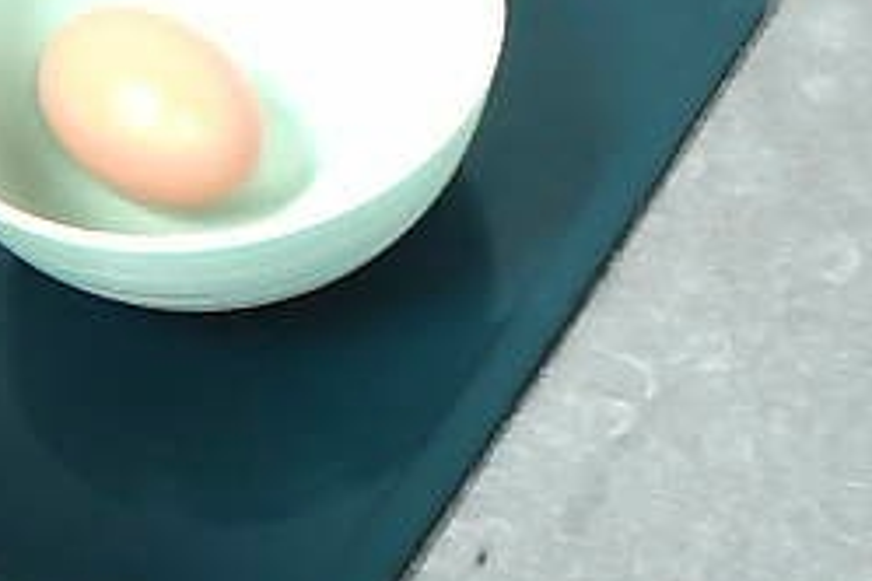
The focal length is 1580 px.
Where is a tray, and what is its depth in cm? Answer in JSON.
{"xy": [75, 470], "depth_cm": 34.7}
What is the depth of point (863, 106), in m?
0.416
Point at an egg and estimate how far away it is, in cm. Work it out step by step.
Location: (145, 99)
Opposite edges: (51, 41), (249, 173)
Apparent size = sqrt((249 - 51)**2 + (173 - 41)**2) = 238 px
Actual size ~ 5.5 cm
Depth = focal length * actual size / apparent size = 1580 * 5.5 / 238 = 36.5 cm
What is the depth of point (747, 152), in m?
0.407
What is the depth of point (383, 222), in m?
0.337
